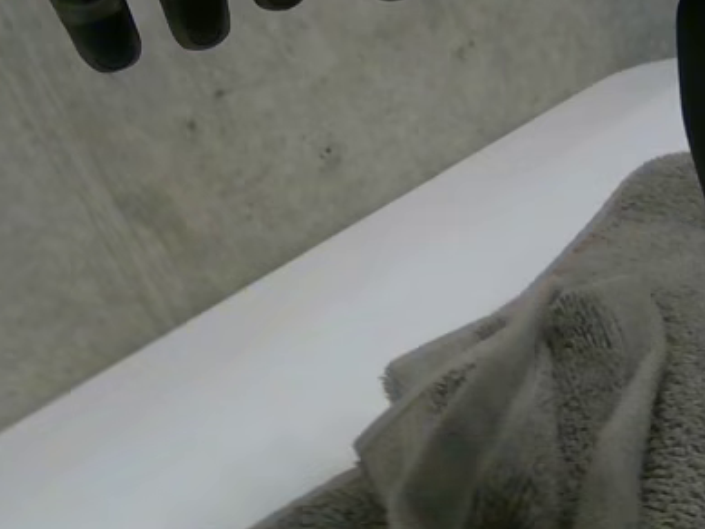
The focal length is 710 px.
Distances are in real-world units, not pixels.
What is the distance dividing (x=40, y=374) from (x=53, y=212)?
0.13 metres

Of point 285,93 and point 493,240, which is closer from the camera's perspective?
point 493,240

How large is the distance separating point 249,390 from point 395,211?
30.5 centimetres

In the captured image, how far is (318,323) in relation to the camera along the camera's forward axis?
0.53 m

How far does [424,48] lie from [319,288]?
1.050 ft

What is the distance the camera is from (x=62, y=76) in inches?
23.25

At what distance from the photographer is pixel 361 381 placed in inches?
16.61

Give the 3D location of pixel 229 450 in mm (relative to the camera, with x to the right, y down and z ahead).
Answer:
(-67, 102, 397)

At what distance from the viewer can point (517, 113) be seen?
828mm

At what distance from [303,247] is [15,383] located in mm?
271

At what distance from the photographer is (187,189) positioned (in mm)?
646

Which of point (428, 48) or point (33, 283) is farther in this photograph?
point (428, 48)

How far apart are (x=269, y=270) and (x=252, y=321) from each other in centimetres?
11.5

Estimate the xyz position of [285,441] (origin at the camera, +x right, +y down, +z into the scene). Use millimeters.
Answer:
(-35, 94, 384)

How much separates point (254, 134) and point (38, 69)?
7.19 inches

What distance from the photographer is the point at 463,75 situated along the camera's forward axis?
786 mm

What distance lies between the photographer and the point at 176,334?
62.6 cm

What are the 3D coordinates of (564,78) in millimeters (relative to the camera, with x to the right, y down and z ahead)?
(263, -231, 862)

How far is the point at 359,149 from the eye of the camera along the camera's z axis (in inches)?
28.69

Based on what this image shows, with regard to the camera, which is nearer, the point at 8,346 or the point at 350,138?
the point at 8,346

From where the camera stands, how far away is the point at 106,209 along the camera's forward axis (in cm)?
61.5
